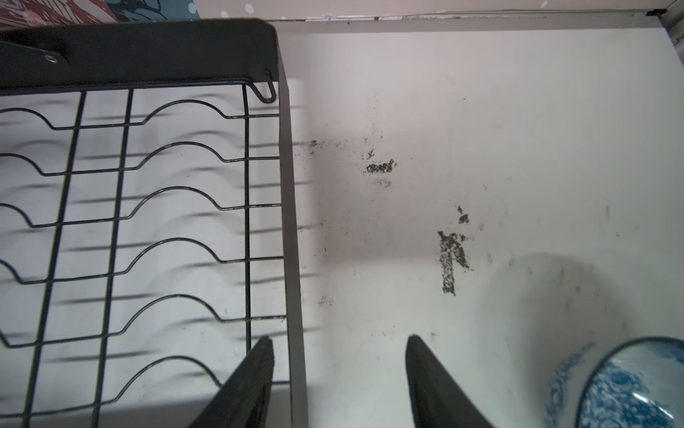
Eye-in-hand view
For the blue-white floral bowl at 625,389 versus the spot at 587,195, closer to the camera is the blue-white floral bowl at 625,389.
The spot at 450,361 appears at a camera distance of 6.9 inches.
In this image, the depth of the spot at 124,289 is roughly 6.5 inches.
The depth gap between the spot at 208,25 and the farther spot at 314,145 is 2.3 inches.
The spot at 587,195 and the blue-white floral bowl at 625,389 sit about 5.4 inches from each other.
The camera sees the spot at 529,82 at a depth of 9.5 inches.
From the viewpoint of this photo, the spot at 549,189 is 8.4 inches away.
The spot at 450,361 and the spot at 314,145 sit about 7.6 inches from each other.
